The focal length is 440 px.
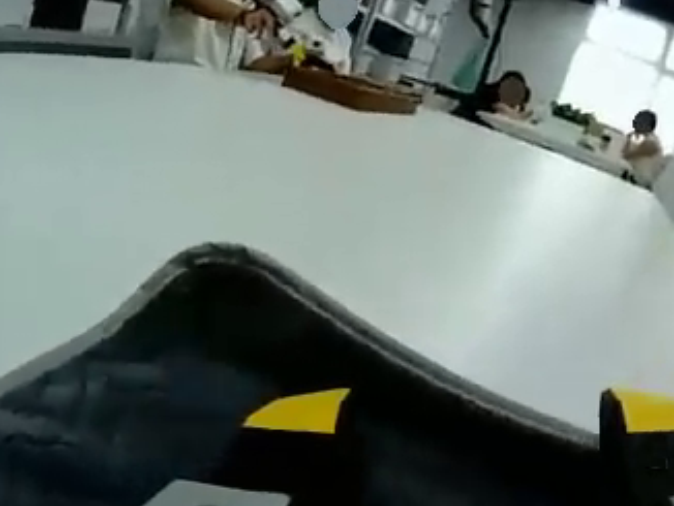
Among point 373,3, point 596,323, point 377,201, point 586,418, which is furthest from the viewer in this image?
point 373,3

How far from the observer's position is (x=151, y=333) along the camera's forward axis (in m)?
0.16

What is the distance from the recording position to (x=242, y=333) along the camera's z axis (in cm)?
17.0

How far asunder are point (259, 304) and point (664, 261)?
21.45 inches

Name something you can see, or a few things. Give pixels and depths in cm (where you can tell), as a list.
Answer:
- towel (75, 449)
- white table (220, 162): 38.5 cm
- wooden tray (354, 91): 93.9 cm

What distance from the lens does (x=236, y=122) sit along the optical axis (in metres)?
0.54

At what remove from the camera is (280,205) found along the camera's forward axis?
0.33 meters

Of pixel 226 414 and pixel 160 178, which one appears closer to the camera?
pixel 226 414

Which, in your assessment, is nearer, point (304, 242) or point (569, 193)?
point (304, 242)

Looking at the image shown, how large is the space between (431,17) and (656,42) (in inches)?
105.70

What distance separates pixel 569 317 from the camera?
0.27 m

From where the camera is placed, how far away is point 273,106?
716 mm

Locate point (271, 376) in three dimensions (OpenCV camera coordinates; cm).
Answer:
(-2.7, 4.7, 16.2)

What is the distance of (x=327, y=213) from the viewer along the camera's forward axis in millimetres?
341

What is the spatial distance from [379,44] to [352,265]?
3642 millimetres

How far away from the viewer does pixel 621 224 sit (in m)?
0.60

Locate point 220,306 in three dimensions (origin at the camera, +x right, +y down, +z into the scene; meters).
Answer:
(-0.048, 0.022, 0.172)

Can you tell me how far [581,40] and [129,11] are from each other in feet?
15.14
